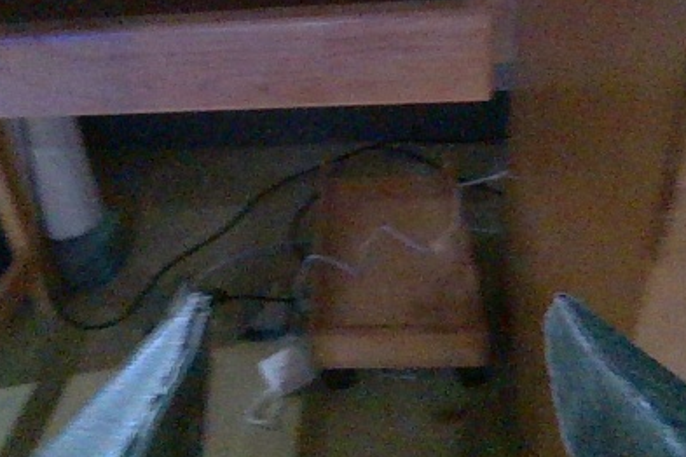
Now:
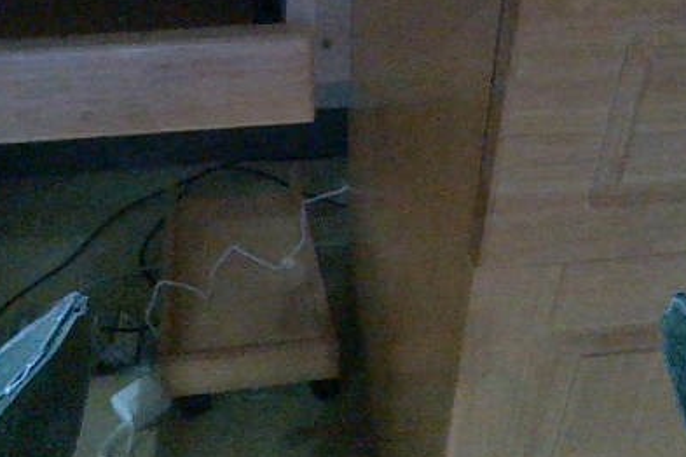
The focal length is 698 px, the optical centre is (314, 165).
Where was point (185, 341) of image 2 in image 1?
[333, 315]
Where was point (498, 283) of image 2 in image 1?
[679, 282]
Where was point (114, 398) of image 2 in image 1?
[262, 364]
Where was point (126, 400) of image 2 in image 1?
[274, 366]
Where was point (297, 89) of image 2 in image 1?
[475, 66]
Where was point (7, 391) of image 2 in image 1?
on the gripper
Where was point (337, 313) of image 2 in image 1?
[487, 301]
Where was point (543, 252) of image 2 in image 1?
out of view
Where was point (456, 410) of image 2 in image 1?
hidden
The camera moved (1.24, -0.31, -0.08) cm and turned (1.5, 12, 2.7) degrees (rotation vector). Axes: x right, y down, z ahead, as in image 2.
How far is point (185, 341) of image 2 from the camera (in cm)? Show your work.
Same point in image 1: (333, 315)
Lens distortion: small
With the camera's turn undone = (333, 315) rotated by (-1.5, -12, -2.7) degrees = (193, 339)
Parallax in x = 193 - 185 = 8 px, too small to triangulate
Estimated depth ≈ 101.4 cm
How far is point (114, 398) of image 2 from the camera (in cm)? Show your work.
Same point in image 1: (262, 364)
Lens distortion: small
With the camera's turn undone = (262, 364) rotated by (-1.5, -12, -2.7) degrees = (120, 398)
Parallax in x = 120 - 114 = 6 px, too small to triangulate
Estimated depth ≈ 99.8 cm
